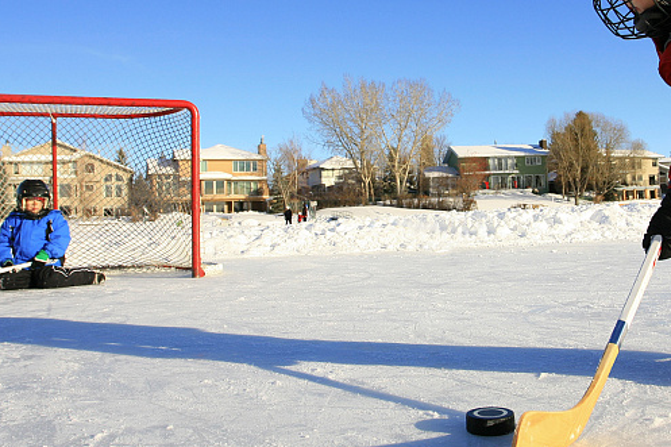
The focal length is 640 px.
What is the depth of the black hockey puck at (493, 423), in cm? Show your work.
Opposite edges: (465, 421), (515, 421)
Actual size ≈ 11.1 cm
Apparent size = 515 - 465 = 50 px
Depth = focal length × actual size / apparent size = 640 × 11.1 / 50 = 142.1 cm
